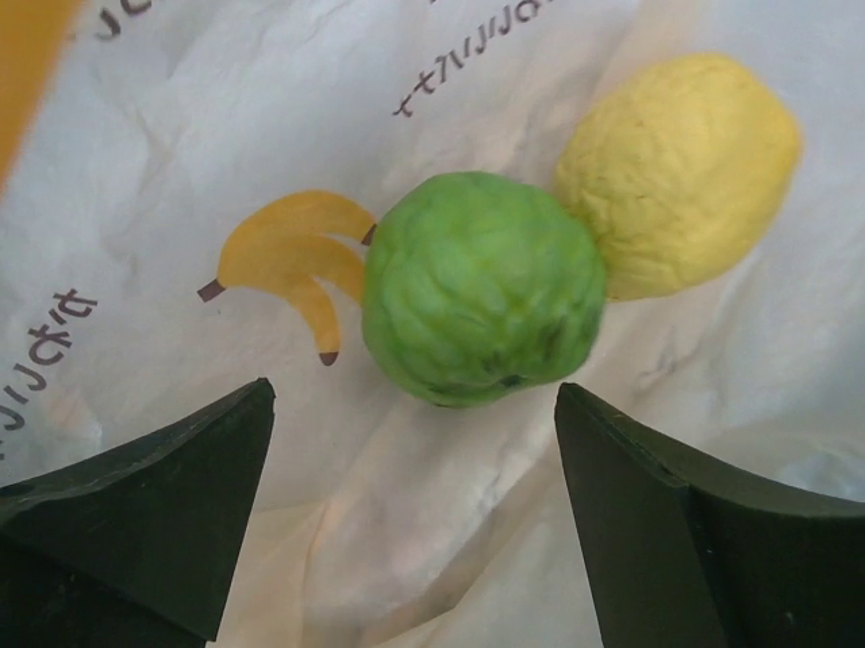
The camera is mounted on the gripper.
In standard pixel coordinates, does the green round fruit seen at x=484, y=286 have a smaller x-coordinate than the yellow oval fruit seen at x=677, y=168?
yes
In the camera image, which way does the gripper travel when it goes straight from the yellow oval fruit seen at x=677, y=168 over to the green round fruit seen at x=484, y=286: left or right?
left
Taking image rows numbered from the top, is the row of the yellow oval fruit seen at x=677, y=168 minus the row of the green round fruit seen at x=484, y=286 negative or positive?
negative
